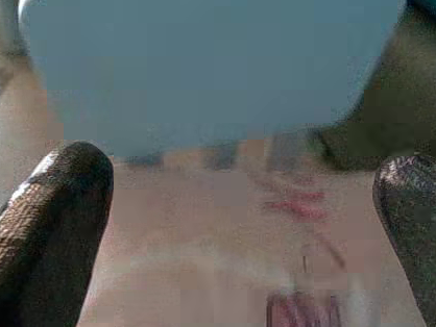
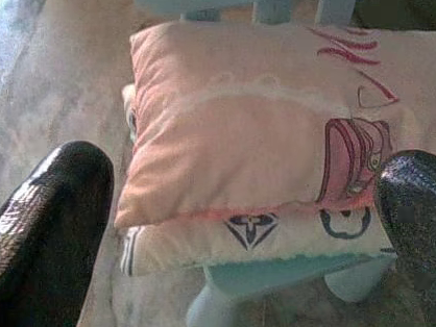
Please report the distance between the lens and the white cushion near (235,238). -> approximately 40.7 centimetres
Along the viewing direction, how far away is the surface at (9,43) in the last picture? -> approximately 101.8 centimetres
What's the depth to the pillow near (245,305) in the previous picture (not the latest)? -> approximately 34.5 centimetres
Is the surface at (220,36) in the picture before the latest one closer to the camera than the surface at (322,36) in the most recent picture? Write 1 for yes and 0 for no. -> 1
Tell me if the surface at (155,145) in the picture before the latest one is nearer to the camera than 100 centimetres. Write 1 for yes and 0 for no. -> 1
